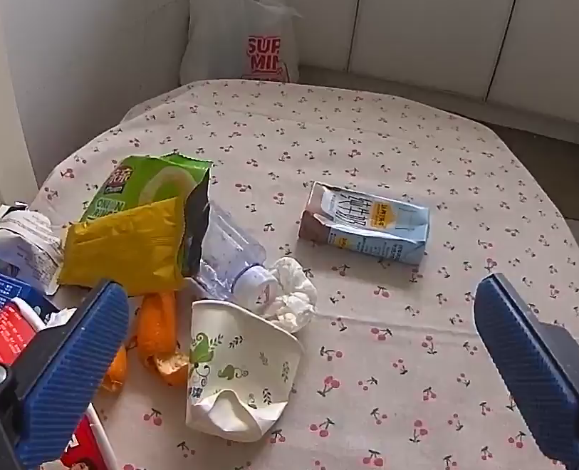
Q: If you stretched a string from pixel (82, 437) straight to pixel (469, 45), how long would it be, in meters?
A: 1.168 meters
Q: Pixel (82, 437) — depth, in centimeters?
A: 20.8 centimeters
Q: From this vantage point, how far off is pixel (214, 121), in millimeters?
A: 565 millimeters
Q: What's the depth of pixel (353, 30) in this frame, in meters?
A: 1.052 meters
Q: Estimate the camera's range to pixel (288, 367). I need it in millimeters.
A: 301 millimeters
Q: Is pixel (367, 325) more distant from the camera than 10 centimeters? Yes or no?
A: Yes
